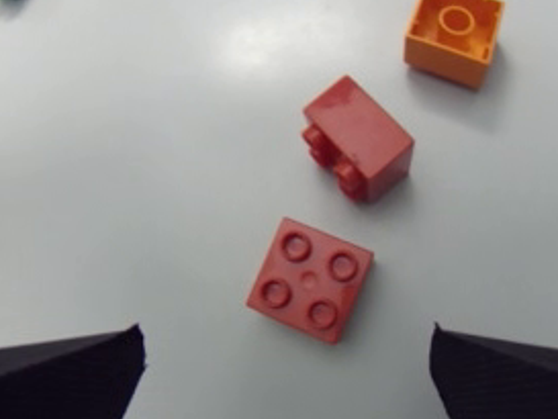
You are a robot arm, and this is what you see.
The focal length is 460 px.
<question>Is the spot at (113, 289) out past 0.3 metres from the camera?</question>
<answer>no</answer>
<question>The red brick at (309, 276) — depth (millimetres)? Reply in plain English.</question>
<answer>The red brick at (309, 276) has a depth from the camera of 142 millimetres.</answer>
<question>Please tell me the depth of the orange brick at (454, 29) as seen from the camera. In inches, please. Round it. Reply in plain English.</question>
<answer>The orange brick at (454, 29) lies at roughly 6 inches from the camera.</answer>
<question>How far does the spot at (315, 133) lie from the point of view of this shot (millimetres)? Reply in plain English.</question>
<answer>The z-distance from the camera to the spot at (315, 133) is 145 millimetres.</answer>
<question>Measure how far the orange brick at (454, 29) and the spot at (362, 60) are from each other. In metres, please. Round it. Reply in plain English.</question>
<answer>A string stretched from the orange brick at (454, 29) to the spot at (362, 60) would measure 0.04 metres.</answer>
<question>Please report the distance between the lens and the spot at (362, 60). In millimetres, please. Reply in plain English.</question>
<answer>The distance between the lens and the spot at (362, 60) is 177 millimetres.</answer>
